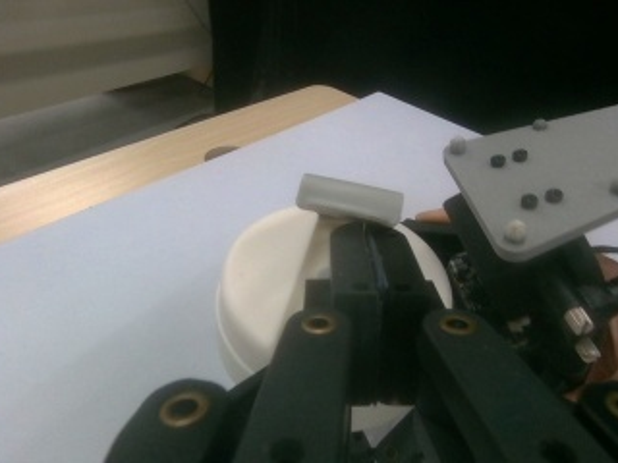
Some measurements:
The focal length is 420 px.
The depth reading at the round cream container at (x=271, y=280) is 12.3 cm.
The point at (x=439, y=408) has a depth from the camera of 7.1 cm.
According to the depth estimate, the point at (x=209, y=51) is 174.4 cm from the camera.
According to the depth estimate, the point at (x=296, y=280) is 12.1 cm from the camera.
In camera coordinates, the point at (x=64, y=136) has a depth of 165.8 cm.
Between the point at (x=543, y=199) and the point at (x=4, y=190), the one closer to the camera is the point at (x=543, y=199).
